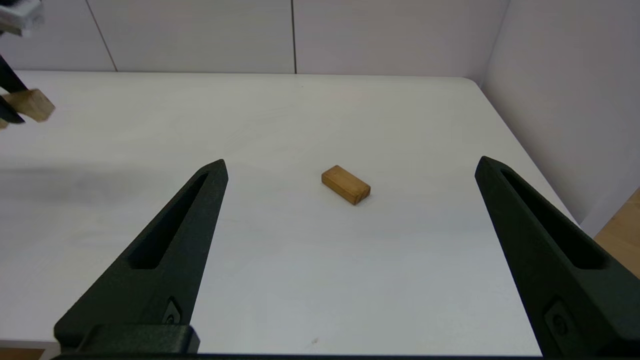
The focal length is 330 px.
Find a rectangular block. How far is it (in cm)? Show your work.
Location: (345, 185)
Edges: (325, 171), (365, 198)
Span in pixels = sqrt((365 - 325)^2 + (198 - 171)^2) = 48 px
Physical span: about 6.0 cm
Depth = focal length * physical span / span in pixels = 330 * 6.0 / 48 = 41.2 cm
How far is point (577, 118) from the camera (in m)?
0.411
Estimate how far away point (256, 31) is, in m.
0.609
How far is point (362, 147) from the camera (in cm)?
48.7
